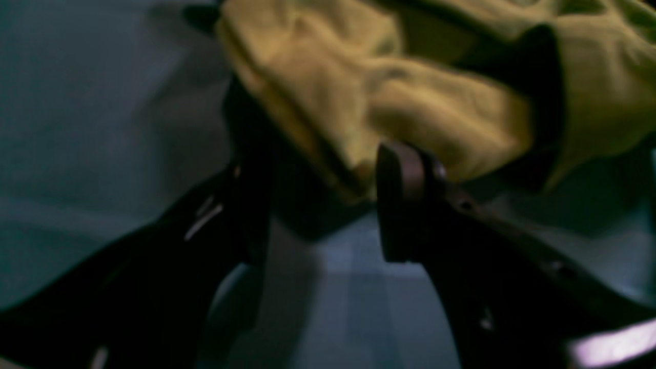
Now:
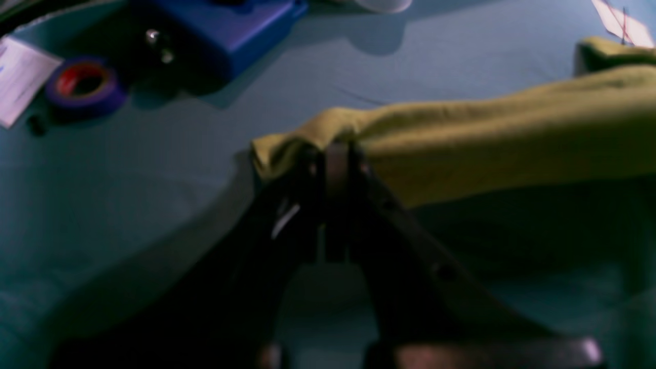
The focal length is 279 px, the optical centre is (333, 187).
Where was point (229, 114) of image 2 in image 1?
out of view
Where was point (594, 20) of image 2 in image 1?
out of view
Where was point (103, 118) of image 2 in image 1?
out of view
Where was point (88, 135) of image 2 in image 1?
out of view
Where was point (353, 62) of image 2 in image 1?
out of view
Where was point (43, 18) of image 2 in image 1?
out of view
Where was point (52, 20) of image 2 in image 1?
out of view
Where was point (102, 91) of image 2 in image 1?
out of view
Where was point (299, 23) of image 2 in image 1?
out of view
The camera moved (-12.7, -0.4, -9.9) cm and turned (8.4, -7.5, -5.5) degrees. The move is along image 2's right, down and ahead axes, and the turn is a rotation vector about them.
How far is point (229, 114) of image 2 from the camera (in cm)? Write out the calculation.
Match in image 1: out of view, so can't triangulate
Depth by eye ≈ 23.7 cm
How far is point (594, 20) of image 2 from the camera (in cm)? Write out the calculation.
Match in image 1: out of view, so can't triangulate
Depth by eye ≈ 36.3 cm
